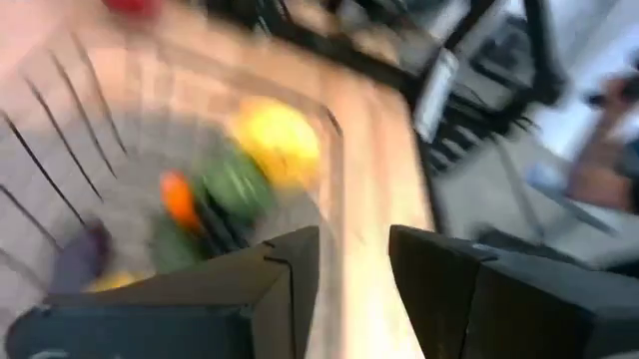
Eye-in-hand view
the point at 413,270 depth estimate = 3.4 inches
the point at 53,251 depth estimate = 9.4 inches
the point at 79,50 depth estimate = 14.9 inches
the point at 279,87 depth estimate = 19.7 inches
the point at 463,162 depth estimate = 31.0 inches
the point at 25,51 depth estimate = 13.7 inches
